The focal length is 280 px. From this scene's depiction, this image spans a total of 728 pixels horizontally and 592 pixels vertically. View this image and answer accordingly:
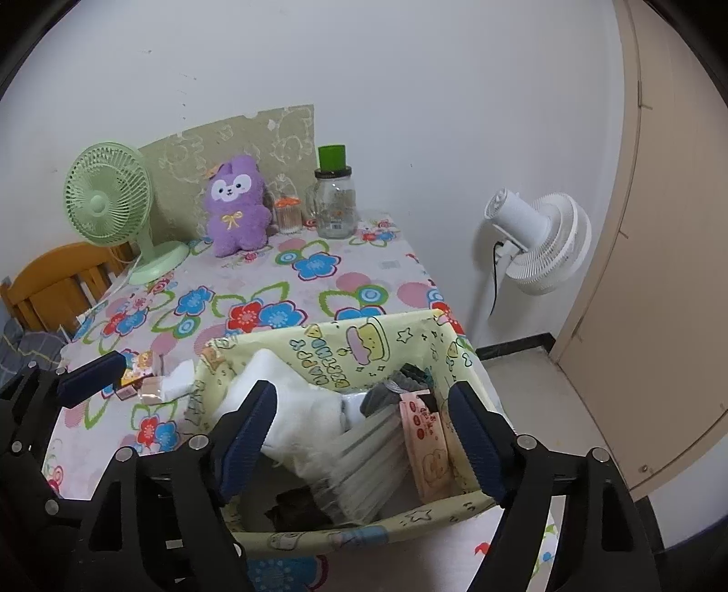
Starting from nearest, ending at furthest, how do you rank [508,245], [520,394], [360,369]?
[360,369] → [508,245] → [520,394]

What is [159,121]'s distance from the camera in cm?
41.3

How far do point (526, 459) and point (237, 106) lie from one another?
71.1cm

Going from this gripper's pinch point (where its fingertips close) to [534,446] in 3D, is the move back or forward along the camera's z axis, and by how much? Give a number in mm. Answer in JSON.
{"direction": "back", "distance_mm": 63}

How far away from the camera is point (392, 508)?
18.1 centimetres

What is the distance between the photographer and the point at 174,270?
1.650 feet

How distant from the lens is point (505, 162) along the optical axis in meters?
0.628

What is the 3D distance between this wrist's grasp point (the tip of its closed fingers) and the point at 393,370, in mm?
122

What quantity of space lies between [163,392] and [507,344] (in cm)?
129.3

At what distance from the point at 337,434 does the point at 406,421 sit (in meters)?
0.050

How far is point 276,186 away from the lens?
1.959 ft

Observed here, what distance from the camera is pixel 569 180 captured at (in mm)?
665

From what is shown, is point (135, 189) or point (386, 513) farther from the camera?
point (135, 189)

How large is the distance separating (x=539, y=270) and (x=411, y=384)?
0.522 m

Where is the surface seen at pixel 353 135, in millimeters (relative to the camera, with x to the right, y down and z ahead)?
(-20, -404, 550)

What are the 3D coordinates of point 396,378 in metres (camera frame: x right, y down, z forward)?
(0.028, 0.055, 0.226)

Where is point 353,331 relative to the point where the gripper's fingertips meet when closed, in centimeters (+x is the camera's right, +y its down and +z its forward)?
(-0.8, -2.2, 8.8)

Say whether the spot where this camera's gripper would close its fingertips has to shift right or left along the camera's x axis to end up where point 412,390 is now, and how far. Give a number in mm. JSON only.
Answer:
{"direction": "right", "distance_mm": 39}

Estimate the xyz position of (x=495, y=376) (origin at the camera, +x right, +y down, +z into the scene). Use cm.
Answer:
(60.7, 29.4, 114.7)

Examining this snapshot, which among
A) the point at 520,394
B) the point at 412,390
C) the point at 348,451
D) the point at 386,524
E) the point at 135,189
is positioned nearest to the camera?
the point at 386,524

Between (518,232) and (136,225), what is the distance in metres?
0.833

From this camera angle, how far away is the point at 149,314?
1.284 feet

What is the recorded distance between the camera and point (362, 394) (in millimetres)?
261

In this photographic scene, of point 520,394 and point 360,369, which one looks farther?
point 520,394

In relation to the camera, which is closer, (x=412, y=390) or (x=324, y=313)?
(x=412, y=390)

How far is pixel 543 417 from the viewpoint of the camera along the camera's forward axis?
958 mm

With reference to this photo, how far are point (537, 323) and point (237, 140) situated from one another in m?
1.303
